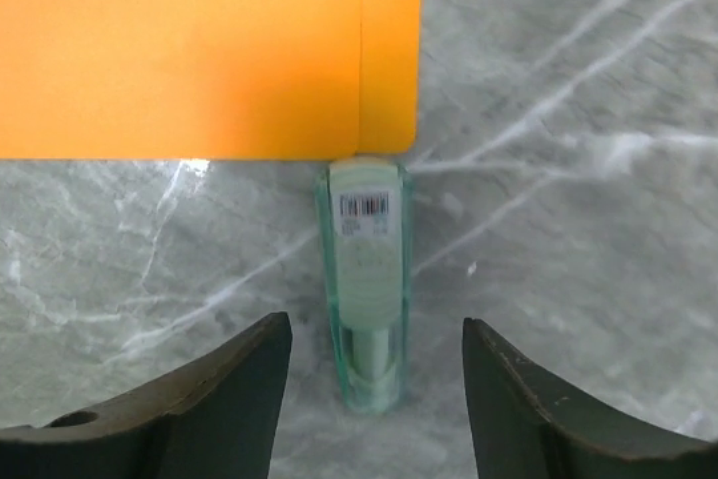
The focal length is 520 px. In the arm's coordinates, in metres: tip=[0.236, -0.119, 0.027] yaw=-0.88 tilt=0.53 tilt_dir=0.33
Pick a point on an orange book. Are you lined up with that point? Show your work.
Orange book: pixel (119, 49)
Where the gripper would land: (371, 315)
Gap right in the image: about -0.061 m
Gap up in the image: about 0.074 m
Image right, in the arm's axes = (cos(yaw), sin(yaw)) = (cos(-0.88), sin(-0.88)) = (0.637, -0.771)
Image up, in the arm's axes = (-sin(yaw), cos(yaw)) = (0.771, 0.637)
Move = gap right * image right + gap up * image up = -0.061 * (0.637, -0.771) + 0.074 * (0.771, 0.637) = (0.018, 0.094) m
New position = tip + move = (0.236, -0.119) + (0.018, 0.094) = (0.254, -0.025) m
Length of the move = sqrt(0.018^2 + 0.094^2) = 0.096 m
Lined up (within 0.02 m)? 0.096 >= 0.02, so no
